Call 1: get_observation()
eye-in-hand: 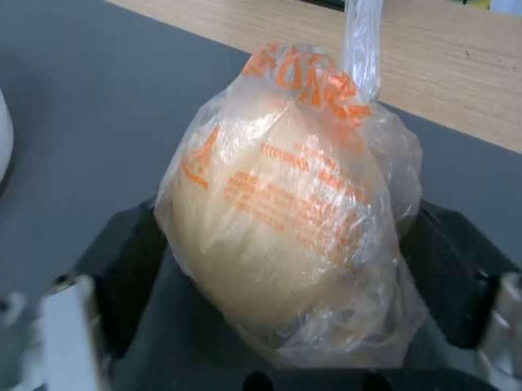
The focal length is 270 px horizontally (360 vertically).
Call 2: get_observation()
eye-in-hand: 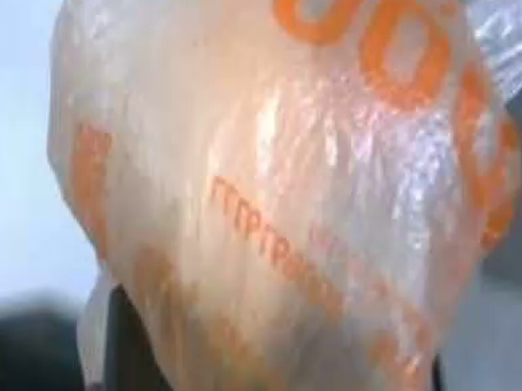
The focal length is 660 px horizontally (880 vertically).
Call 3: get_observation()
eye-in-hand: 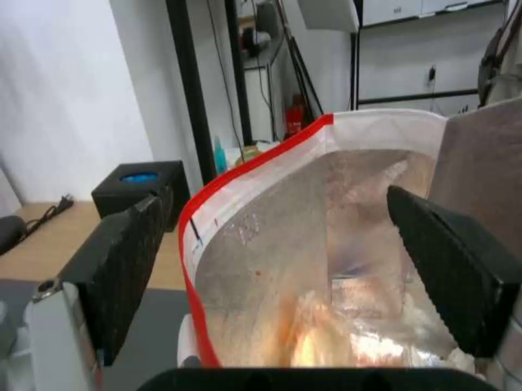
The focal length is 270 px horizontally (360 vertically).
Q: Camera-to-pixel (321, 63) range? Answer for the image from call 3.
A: Around 259.8 centimetres.
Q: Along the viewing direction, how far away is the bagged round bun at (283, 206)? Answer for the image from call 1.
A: Roughly 8.1 centimetres from the viewpoint.
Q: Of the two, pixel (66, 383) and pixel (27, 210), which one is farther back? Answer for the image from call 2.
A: Pixel (27, 210) is the more distant one.
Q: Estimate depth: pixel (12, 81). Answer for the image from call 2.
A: Approximately 69.5 centimetres.
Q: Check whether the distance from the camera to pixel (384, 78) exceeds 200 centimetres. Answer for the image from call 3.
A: Yes.
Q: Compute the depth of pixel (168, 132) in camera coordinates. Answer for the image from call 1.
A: Approximately 16.0 centimetres.
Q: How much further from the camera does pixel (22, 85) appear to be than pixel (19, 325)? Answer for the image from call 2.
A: Just about 14.4 centimetres.
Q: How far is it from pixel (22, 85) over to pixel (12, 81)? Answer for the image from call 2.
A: It's about 1.3 centimetres.
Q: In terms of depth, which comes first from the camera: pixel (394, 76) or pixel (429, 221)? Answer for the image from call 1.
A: Pixel (429, 221), it seems.
